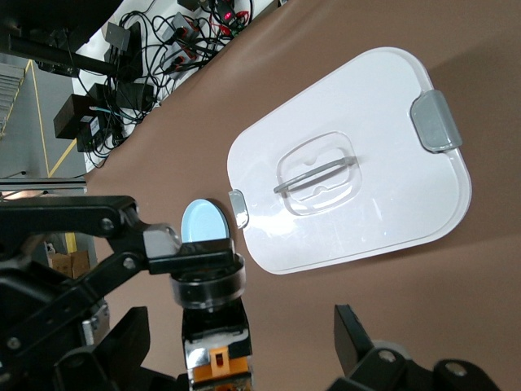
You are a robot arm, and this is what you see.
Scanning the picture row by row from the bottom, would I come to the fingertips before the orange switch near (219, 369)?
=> No.
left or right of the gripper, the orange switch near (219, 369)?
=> Left.
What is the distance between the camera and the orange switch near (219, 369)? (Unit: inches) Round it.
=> Roughly 6 inches from the viewpoint.
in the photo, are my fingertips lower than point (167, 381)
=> No.
